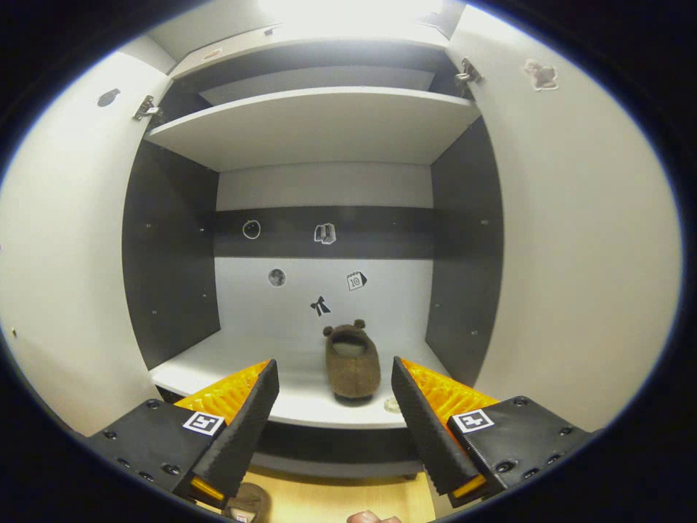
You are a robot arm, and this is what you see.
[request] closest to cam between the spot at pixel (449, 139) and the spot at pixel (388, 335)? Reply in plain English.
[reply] Of the two, the spot at pixel (449, 139) and the spot at pixel (388, 335), the one nearest the camera is the spot at pixel (449, 139).
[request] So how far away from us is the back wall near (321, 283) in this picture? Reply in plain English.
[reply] The distance between the camera and the back wall near (321, 283) comes out to 49 centimeters.
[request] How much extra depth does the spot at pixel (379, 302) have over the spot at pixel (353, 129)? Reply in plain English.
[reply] The extra depth of the spot at pixel (379, 302) over the spot at pixel (353, 129) is 17 centimeters.
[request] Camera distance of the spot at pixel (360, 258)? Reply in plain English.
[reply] The distance between the camera and the spot at pixel (360, 258) comes out to 49 centimeters.
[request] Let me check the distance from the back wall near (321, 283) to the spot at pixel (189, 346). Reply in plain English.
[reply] In the real scene, the back wall near (321, 283) and the spot at pixel (189, 346) are separated by 33 centimeters, point to point.
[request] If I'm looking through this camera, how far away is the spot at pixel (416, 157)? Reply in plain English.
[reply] From where the picture was taken, the spot at pixel (416, 157) is about 43 centimeters away.
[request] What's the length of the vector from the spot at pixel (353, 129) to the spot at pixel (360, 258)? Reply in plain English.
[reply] In the real scene, the spot at pixel (353, 129) and the spot at pixel (360, 258) are separated by 29 centimeters, point to point.
